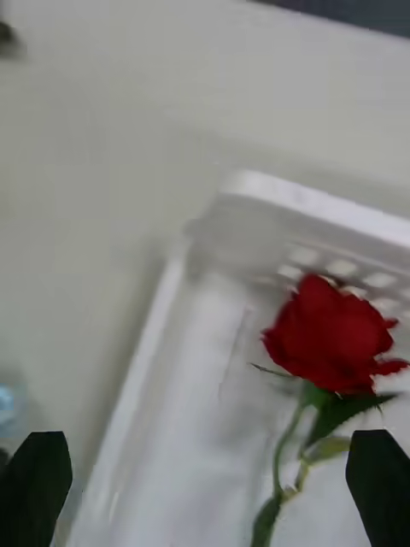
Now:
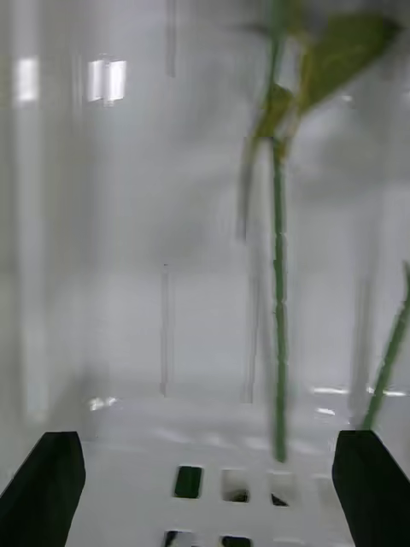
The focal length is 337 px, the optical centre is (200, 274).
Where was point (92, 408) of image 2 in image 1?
out of view
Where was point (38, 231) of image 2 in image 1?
[99, 490]
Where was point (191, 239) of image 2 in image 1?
[201, 515]
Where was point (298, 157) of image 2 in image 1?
[290, 483]
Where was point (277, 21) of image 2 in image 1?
[297, 389]
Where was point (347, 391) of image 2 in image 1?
out of view
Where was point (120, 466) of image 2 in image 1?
out of view
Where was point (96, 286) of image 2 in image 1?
[120, 528]
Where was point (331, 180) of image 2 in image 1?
[309, 506]
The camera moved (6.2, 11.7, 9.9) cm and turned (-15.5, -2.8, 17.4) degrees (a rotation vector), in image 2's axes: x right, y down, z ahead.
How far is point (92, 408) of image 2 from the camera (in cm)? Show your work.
Same point in image 1: out of view, so can't triangulate
Depth by eye ≈ 20.2 cm
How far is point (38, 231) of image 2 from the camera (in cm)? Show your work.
Same point in image 1: (99, 490)
Lens distortion: small
Corrected for the turn = (99, 490) rotated by (15.5, 2.8, -17.4) degrees = (175, 392)
Shift in y = 392 - 231 = 161 px
Pixels from centre = 392 - 274 = 118 px
Depth = (focal length · move down - pixels from centre · move ahead) / shift = (337 · 11.7 - 118 · 9.9) / 161 = (3942.9 - 1168.2) / 161 = 2774.7 / 161 = 17.2 cm
